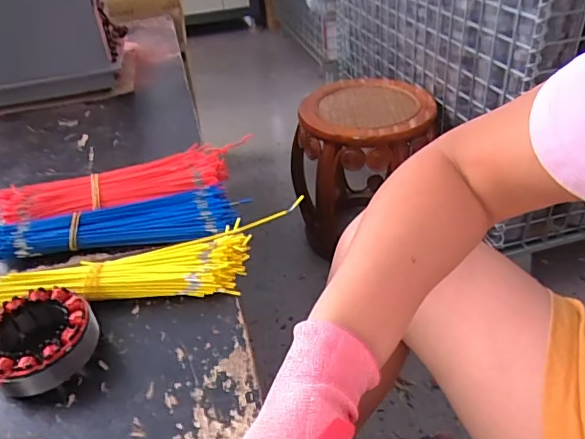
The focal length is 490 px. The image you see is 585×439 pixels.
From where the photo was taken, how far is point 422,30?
113.0 cm

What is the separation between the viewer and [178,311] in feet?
1.431

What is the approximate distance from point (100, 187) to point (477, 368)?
17.18 inches

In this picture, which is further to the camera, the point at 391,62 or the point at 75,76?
the point at 391,62

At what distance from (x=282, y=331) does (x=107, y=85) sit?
614 millimetres

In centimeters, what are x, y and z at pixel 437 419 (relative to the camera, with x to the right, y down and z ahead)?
(27.3, 37.7, 93.5)

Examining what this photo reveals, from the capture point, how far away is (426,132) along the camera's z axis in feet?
3.466

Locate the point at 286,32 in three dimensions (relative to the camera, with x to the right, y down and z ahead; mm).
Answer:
(-32, -982, 2583)

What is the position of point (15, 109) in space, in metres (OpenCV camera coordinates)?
(-0.462, -0.184, 0.815)

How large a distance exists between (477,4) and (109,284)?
2.787ft

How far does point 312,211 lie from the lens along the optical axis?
4.179 ft

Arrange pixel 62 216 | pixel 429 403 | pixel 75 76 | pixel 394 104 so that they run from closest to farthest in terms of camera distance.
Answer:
pixel 62 216, pixel 75 76, pixel 429 403, pixel 394 104

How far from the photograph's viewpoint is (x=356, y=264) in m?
0.307

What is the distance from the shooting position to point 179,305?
1.454 feet

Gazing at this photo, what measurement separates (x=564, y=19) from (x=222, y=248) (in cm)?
70.8

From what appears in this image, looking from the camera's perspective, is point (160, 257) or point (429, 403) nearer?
point (160, 257)

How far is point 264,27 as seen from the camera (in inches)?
104.84

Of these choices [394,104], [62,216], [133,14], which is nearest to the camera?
[62,216]

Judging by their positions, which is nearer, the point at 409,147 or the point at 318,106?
the point at 409,147

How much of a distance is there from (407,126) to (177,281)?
2.467ft

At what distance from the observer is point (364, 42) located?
1459mm

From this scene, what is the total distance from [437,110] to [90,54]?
2.448ft

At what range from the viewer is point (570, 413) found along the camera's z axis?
41.0 centimetres
